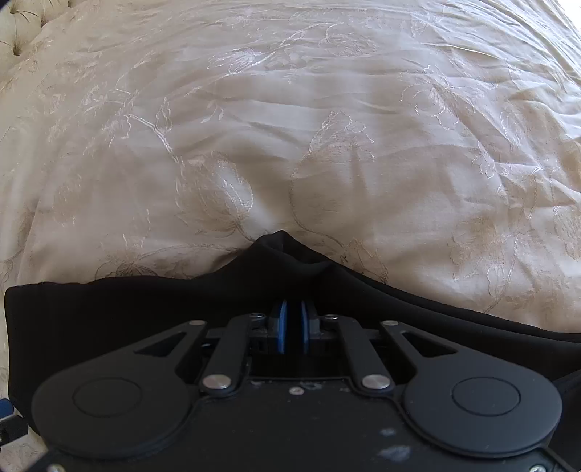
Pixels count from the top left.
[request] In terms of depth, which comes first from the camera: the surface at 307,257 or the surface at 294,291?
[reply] the surface at 294,291
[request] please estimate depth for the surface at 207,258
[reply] ~15.3 centimeters
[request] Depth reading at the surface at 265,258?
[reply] ~12.9 centimeters
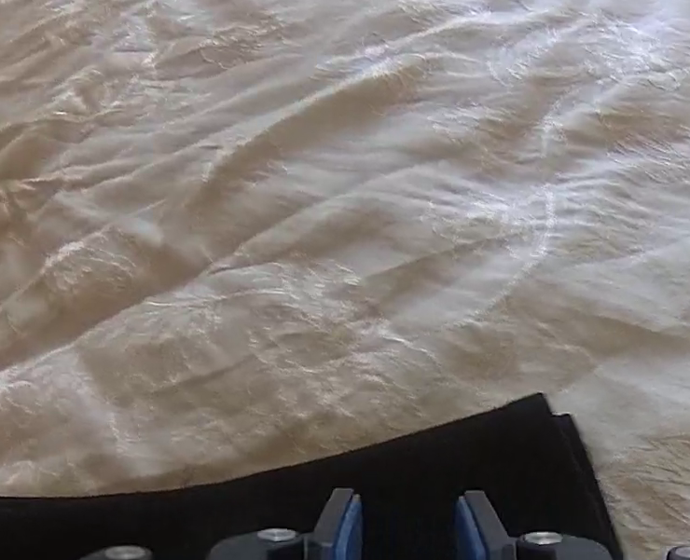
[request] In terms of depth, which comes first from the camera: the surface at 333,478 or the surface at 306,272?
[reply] the surface at 333,478
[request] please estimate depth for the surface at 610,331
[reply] ~27.3 centimeters
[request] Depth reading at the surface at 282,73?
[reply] ~40.5 centimeters
